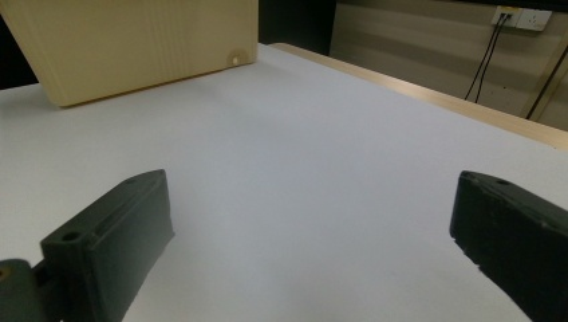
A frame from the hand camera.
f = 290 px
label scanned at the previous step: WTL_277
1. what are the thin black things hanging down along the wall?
cables
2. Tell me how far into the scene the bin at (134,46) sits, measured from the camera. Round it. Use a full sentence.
The bin at (134,46) sits 16 inches from the camera.
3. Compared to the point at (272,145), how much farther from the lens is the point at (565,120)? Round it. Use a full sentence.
Behind the point at (272,145), at a greater camera distance, sits the point at (565,120), by 32 inches.
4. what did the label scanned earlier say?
WTL_277
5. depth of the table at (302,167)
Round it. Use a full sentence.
The table at (302,167) lies at roughly 11 inches from the camera.
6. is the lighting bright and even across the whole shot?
no, it's a bit dim and the background has some dark areas.
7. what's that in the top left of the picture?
it's a beige, boxy container with ridged sides.
